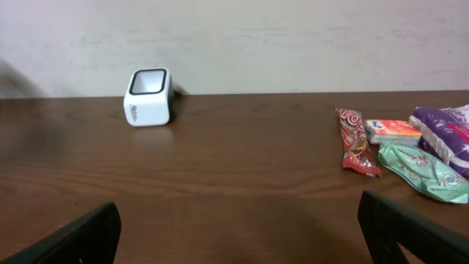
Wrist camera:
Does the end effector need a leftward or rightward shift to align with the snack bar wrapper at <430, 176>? right
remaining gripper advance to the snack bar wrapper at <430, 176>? 173 mm
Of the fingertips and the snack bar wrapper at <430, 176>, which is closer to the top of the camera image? the snack bar wrapper at <430, 176>
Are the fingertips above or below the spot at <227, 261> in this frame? above
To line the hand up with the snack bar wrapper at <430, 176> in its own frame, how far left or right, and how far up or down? right: 246 mm, down: 102 mm
